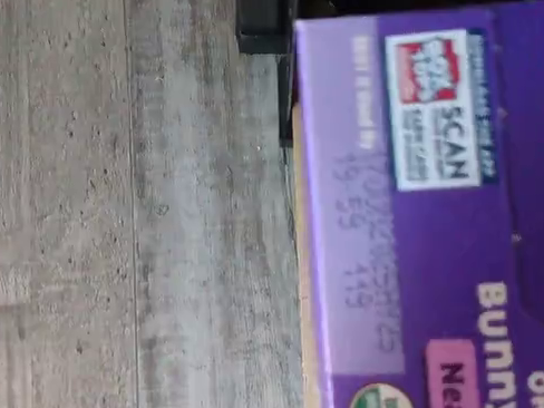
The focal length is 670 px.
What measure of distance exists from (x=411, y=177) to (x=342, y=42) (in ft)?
0.077

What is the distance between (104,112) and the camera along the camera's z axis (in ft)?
1.254

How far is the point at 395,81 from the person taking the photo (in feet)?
0.339

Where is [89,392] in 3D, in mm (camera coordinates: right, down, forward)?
(-99, 102, 369)

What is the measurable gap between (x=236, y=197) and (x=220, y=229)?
20 millimetres

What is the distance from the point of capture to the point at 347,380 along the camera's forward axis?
10.2 cm

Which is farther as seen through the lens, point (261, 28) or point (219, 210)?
point (219, 210)

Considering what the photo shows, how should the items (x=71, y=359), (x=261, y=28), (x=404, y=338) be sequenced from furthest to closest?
(x=71, y=359)
(x=261, y=28)
(x=404, y=338)

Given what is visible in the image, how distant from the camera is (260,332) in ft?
1.226

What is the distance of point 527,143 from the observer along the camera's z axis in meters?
0.104

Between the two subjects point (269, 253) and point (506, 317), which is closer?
point (506, 317)

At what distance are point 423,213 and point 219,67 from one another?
0.298 m

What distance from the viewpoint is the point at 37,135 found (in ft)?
1.249

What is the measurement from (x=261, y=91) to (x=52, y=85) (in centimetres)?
11.8

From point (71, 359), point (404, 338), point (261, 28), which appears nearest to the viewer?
point (404, 338)

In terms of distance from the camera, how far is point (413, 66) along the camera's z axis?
4.08 inches

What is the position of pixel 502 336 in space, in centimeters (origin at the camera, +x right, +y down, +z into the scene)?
(3.5, 2.0, 10.2)

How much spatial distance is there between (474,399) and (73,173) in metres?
0.315

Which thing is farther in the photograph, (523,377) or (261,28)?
(261,28)

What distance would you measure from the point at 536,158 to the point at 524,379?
0.034 m

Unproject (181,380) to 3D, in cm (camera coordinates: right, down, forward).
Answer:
(-5.0, 9.6, 37.1)

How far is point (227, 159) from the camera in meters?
0.381

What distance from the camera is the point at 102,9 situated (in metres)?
0.387
